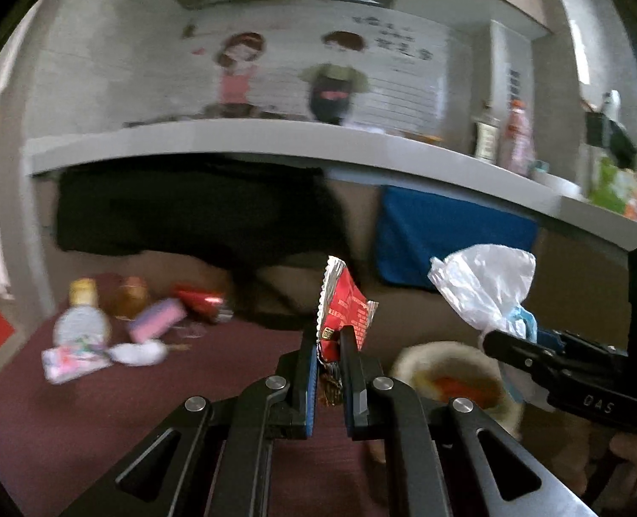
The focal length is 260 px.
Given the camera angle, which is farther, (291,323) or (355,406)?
(291,323)

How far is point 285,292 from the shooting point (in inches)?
17.87

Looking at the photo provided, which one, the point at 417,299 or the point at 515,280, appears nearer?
the point at 515,280

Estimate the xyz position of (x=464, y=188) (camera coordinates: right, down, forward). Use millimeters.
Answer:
(248, -122, 385)

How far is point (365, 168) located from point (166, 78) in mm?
1036

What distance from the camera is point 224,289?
17.95 inches

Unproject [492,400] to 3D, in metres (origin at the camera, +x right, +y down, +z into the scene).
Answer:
(0.292, 0.240, 0.318)

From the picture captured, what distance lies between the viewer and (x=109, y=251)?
0.42 metres

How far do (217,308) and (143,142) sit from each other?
0.32 metres

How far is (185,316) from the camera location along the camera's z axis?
1.382ft

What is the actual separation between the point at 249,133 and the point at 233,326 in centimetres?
31.5

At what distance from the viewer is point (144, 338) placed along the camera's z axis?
306 millimetres

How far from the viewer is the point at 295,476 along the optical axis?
0.642ft

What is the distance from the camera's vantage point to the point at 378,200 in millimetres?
399

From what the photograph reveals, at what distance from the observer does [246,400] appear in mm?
67

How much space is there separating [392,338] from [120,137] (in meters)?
0.66

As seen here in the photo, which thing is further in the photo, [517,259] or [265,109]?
[265,109]

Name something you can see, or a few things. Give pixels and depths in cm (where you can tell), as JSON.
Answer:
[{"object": "colourful packet", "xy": [72, 355]}, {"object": "red snack wrapper", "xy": [343, 303]}, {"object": "red checked cloth", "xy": [135, 400], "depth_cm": 23.4}, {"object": "red can", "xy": [201, 300], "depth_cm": 39.1}, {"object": "bottle", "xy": [82, 316]}, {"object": "pink block", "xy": [157, 318], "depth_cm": 33.6}]
